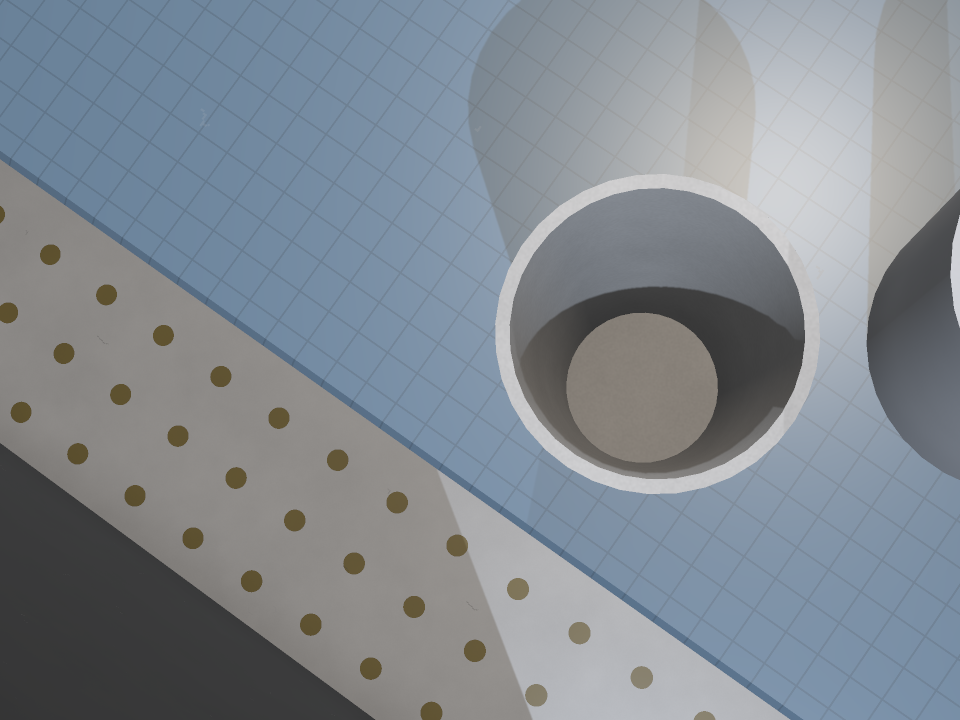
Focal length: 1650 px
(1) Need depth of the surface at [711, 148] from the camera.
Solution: Roughly 17.8 in.
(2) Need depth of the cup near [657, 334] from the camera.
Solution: Roughly 17.5 in.
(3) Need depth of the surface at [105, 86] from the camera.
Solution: Roughly 18.4 in.
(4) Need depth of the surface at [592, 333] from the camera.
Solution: Roughly 17.5 in.
